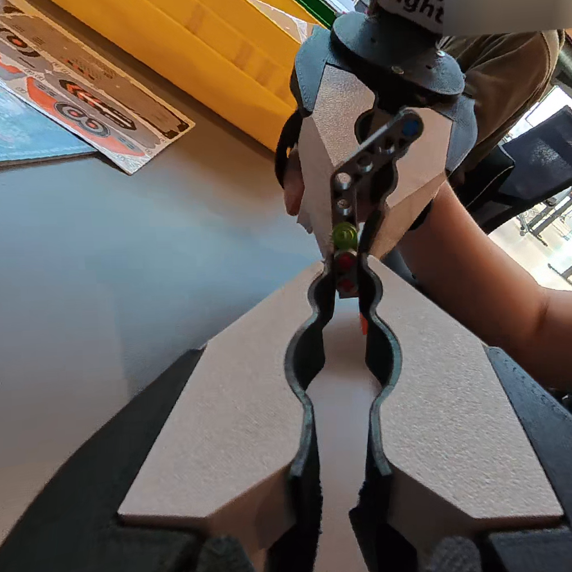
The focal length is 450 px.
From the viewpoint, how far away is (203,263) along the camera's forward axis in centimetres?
29.9

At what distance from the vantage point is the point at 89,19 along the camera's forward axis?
0.43 meters

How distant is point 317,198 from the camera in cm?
16.9

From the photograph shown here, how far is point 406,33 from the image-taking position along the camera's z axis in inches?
9.41

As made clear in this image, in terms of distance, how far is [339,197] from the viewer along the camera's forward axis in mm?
139

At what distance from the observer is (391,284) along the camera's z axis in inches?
4.50

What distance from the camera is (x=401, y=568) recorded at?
20.5cm

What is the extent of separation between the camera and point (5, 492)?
16.1 centimetres

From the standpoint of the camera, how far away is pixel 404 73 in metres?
0.21

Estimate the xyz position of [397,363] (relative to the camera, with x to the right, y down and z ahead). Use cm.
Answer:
(2.4, 1.6, 8.8)
